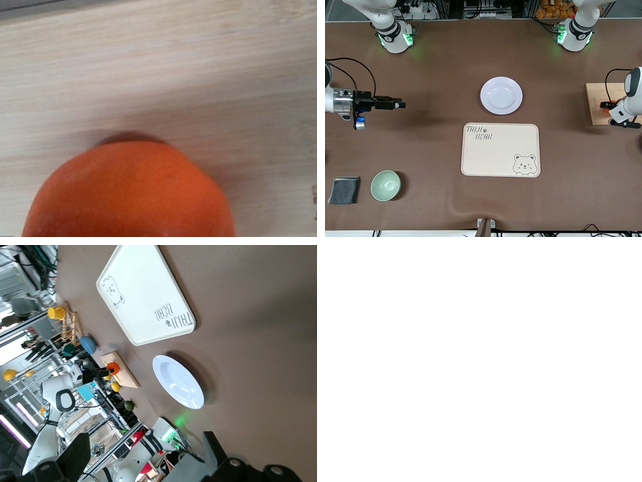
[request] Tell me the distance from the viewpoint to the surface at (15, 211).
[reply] approx. 21.3 cm
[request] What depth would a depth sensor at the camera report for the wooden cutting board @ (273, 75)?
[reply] approx. 15.8 cm
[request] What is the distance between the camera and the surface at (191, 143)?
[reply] approx. 17.8 cm
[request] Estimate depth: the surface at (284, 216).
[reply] approx. 19.1 cm
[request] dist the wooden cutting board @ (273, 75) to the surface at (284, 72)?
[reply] approx. 0.4 cm
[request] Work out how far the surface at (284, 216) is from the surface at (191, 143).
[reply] approx. 5.1 cm
